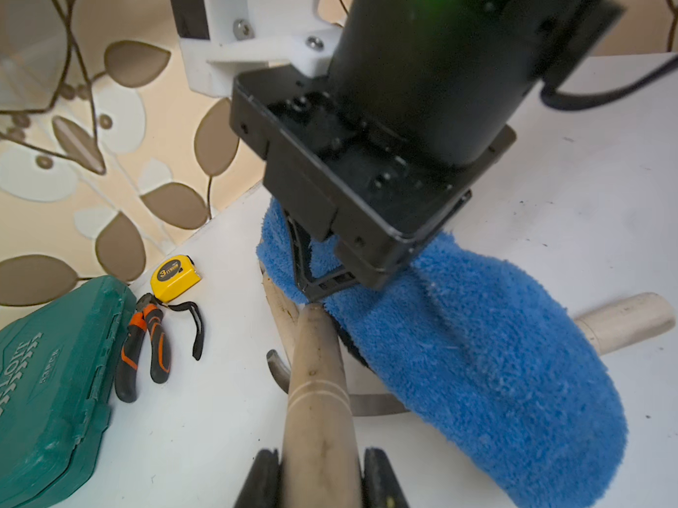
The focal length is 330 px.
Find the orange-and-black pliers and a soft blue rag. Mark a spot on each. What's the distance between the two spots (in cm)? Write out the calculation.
Orange-and-black pliers: at (148, 317), depth ≈ 39.0 cm
Soft blue rag: at (465, 335), depth ≈ 12.4 cm
Difference in the image plane ≈ 26.0 cm
Depth difference = 39.0 - 12.4 = 26.6 cm
Total distance = √(difference in the image plane² + depth difference²) = √(26.0² + 26.6²) = 37.2 cm
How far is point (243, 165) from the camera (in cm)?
56.7
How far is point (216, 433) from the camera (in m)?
0.276
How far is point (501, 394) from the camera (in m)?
0.120
